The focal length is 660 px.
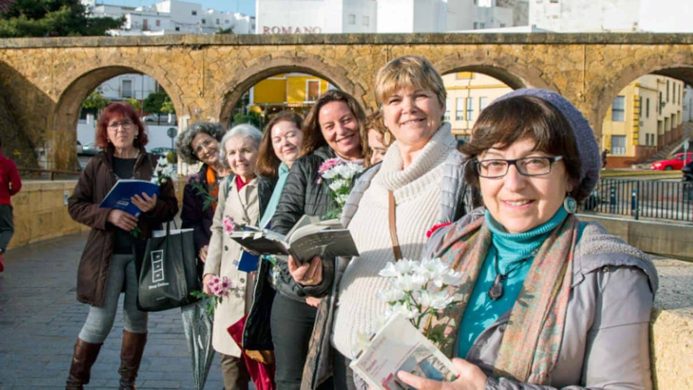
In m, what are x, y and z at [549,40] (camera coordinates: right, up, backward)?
(6.64, 5.06, -21.72)

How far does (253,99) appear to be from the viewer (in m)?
48.1

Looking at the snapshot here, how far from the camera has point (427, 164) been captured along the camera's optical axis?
8.87 ft

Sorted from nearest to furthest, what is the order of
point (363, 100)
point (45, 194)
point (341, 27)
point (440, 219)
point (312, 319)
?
point (440, 219) → point (312, 319) → point (45, 194) → point (363, 100) → point (341, 27)

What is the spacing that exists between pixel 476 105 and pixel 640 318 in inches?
1787

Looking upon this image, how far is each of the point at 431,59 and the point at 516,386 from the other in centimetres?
2128

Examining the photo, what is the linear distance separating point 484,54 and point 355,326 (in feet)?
67.0

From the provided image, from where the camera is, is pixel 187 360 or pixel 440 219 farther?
pixel 187 360

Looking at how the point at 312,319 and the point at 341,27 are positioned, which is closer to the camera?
the point at 312,319

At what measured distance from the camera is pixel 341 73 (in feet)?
72.0

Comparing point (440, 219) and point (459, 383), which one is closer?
point (459, 383)

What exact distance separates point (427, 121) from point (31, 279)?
24.3 ft

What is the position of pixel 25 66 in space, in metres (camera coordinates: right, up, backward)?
(-11.50, 4.61, -23.77)

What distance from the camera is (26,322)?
6.46 metres

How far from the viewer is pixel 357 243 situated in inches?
109

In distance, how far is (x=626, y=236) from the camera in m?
10.2

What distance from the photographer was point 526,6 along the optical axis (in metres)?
64.8

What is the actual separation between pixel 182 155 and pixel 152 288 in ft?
4.90

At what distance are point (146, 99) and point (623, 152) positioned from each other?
1624 inches

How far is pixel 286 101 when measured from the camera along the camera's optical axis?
46.2m

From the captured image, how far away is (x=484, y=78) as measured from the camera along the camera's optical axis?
44.9 m

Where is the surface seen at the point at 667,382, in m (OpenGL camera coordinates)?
(0.75, -0.44, -1.56)

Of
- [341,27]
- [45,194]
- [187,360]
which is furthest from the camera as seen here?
[341,27]
